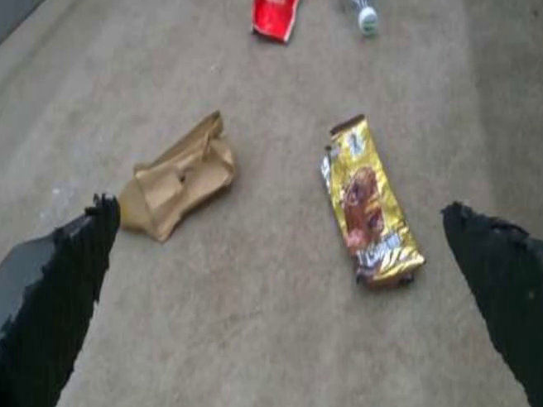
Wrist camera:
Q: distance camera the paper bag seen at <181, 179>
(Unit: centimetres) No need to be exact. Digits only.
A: 55
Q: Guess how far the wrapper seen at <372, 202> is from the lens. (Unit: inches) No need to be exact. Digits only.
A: 19
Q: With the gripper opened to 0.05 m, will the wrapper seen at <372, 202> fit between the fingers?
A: Nope
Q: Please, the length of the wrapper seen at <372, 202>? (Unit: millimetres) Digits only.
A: 201
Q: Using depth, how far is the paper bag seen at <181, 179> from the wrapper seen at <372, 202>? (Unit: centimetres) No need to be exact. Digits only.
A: 25
